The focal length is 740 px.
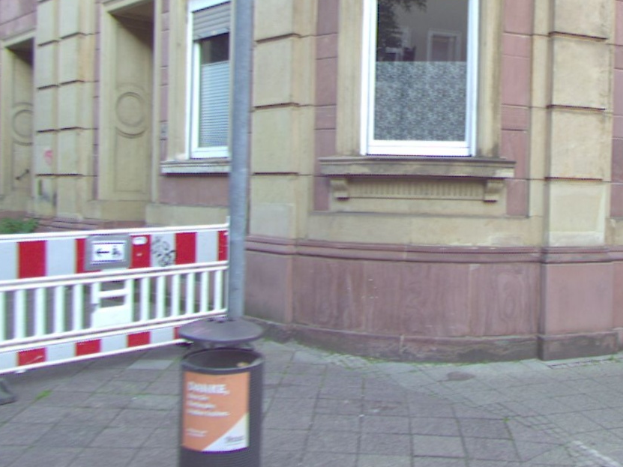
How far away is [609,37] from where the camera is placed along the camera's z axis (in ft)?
21.0

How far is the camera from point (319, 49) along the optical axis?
262 inches

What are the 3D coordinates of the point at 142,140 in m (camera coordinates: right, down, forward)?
(-2.24, -1.20, 10.24)

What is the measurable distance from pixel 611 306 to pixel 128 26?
7.05m

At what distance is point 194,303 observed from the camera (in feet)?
26.4

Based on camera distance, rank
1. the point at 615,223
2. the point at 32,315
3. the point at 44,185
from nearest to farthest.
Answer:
the point at 615,223 < the point at 32,315 < the point at 44,185

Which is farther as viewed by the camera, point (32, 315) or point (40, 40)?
point (40, 40)

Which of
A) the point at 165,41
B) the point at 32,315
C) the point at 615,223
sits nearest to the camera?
the point at 615,223

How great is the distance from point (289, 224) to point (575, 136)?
265cm

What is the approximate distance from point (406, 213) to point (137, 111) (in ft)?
17.0

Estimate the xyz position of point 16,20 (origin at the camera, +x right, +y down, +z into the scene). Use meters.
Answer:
(-4.62, -3.25, 12.21)

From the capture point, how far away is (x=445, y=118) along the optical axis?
256 inches

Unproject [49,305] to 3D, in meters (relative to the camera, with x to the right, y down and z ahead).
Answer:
(-2.83, 0.75, 8.50)

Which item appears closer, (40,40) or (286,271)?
(286,271)

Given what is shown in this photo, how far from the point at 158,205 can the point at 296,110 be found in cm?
269

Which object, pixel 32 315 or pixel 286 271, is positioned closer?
pixel 286 271

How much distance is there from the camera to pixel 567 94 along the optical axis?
20.3 feet

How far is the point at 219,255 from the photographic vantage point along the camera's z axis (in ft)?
20.7

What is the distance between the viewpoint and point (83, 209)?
10332 millimetres

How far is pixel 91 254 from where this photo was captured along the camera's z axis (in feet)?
18.5

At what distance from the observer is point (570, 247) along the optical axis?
20.5 ft

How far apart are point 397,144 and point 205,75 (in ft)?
9.78

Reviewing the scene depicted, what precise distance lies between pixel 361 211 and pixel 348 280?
580 millimetres
